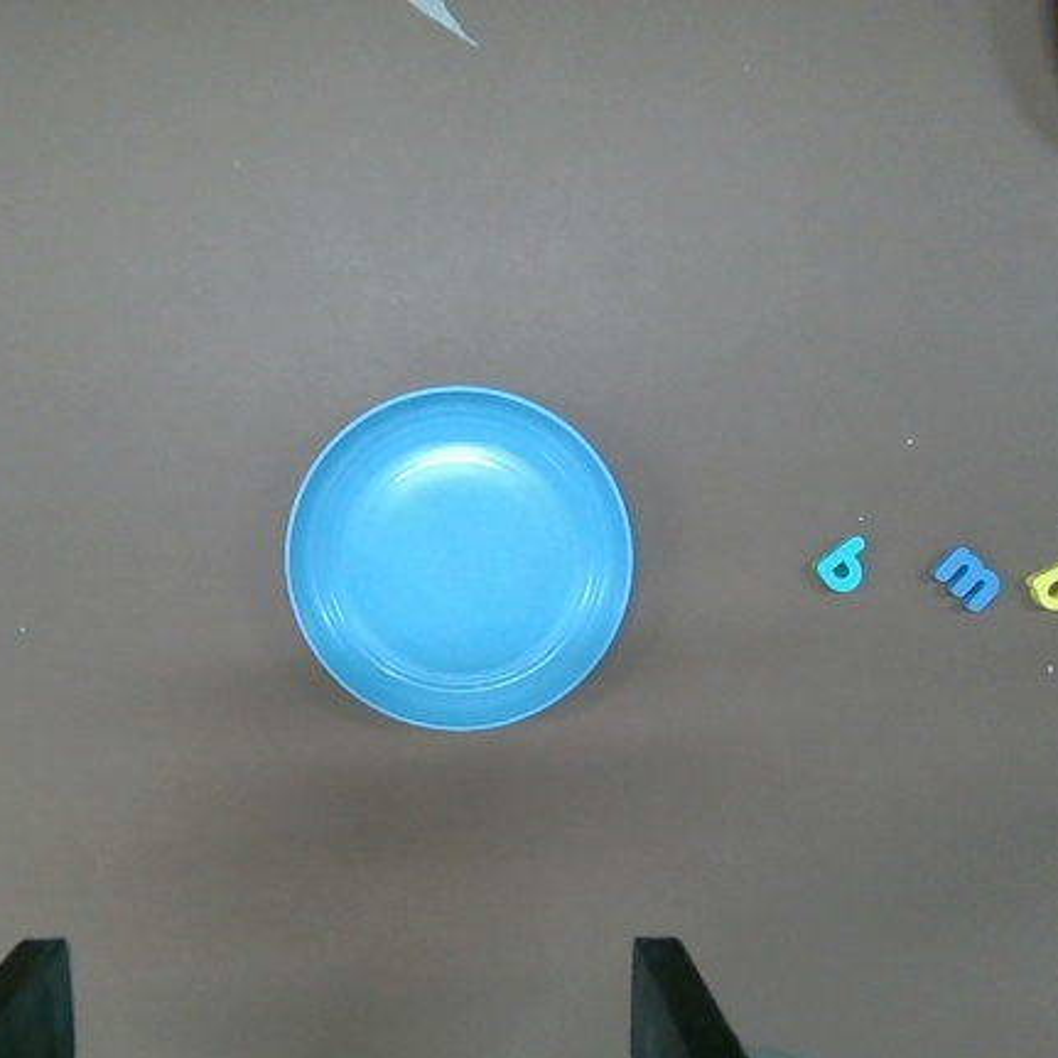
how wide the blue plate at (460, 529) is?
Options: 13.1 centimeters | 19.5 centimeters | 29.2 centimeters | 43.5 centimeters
19.5 centimeters
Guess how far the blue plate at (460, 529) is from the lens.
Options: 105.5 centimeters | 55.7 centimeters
55.7 centimeters
